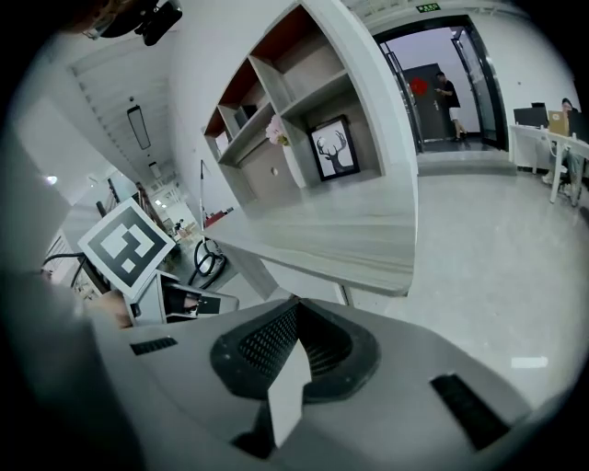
Q: From where the camera is, is pixel (225, 195) the more distant one compared to pixel (366, 233)? Write 1 for yes and 0 for no.
A: 1
Q: I need the actual distance from pixel (366, 233) to pixel (341, 239), not the on-screen one. A rough figure will do.
A: 3 centimetres
Q: I'd like the distance from the camera to pixel (337, 256). A rough figure will do.
A: 15 centimetres
Q: Is pixel (341, 239) in front of pixel (239, 274), as seen from the camera? Write 1 for yes and 0 for no.
A: 1
Q: In this picture, how far from the camera is pixel (401, 192)? A rough figure will do.
A: 21 centimetres
Q: How far back from the lens is pixel (221, 321)? A rough figure will do.
A: 7 centimetres
Q: Kindly provide the distance between pixel (239, 274) and pixel (401, 192). A rough figure will do.
A: 115 centimetres
Q: Pixel (221, 321) from pixel (337, 256), distance? A rough figure will do.
A: 12 centimetres
